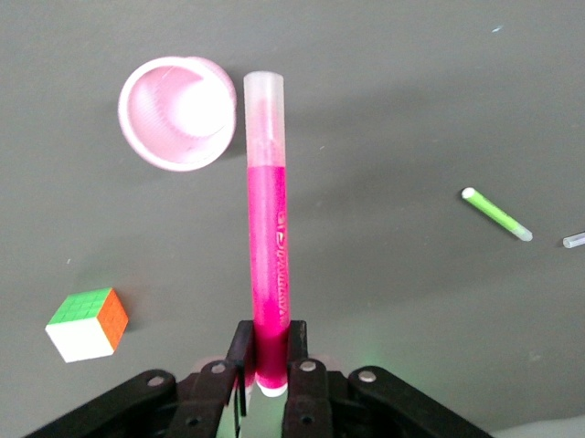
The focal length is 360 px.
[request] Between the marker @ (270, 237) and the colour cube @ (89, 324), which has the larger pixel column number, counting from the image's left edge: the marker @ (270, 237) or the colour cube @ (89, 324)?
A: the marker
B: the colour cube
[reply] A
[request] Which way do you tap the colour cube @ (89, 324), right or left in this view, to open the gap between it and the marker @ (270, 237)?
A: left
B: right
[reply] A
[request] Of the statements the marker @ (270, 237) is nearer or the colour cube @ (89, 324) is nearer, regarding closeness to the lens, which one holds?
A: the marker is nearer
B: the colour cube is nearer
[reply] A
